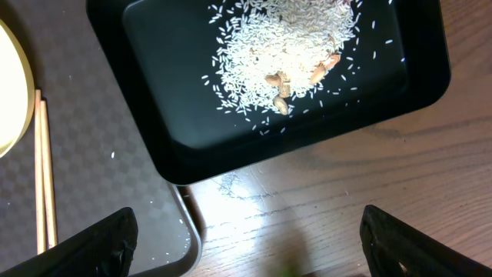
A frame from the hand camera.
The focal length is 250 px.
What direction, left or right, puts the gripper in line with the black tray at pixel (156, 34)? Answer in JSON.
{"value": "left"}
What direction, left or right, puts the gripper in line with the yellow plate at pixel (16, 73)? Answer in JSON.
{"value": "left"}
What is the depth value of the black tray at pixel (156, 34)? I need it in cm. Roughly is fine. Answer in JSON.
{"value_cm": 24}
How far ahead of the fingertips, in the direction they point, is the yellow plate at pixel (16, 73)? I need it in cm. Roughly is fine. Answer in JSON.
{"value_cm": 17}
